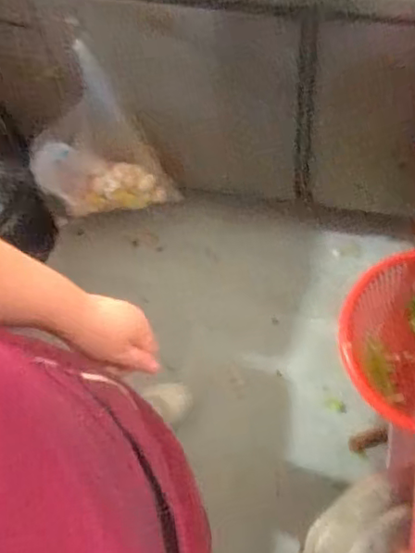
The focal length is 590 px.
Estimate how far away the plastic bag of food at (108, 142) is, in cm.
138.6
